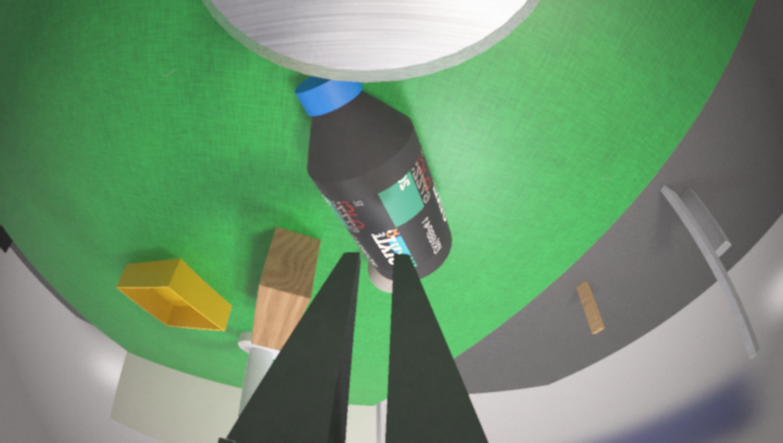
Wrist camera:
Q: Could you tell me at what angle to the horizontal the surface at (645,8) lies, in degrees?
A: 0°
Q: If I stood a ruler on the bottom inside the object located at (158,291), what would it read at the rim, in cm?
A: 3.7 centimeters
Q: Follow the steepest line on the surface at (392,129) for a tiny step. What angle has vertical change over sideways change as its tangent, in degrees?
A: 66°
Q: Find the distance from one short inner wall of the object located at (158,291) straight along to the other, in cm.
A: 13.0 centimeters
